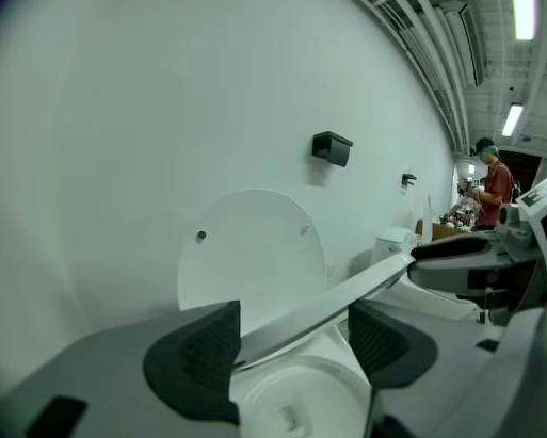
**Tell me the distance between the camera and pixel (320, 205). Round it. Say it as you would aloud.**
eighty-one centimetres

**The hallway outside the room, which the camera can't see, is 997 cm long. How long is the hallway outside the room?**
997 cm

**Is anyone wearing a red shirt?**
Yes, one person is.

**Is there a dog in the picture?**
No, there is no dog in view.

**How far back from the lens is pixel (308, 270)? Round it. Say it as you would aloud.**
forty-one centimetres

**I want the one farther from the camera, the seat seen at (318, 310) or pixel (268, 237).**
pixel (268, 237)

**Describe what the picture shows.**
A gripper's dark-padded fingers are over a white toilet with its lid up against a pale wall, with a person in a red shirt and another toilet farther back.

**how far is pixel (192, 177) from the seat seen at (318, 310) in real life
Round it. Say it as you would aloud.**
fifty-eight centimetres

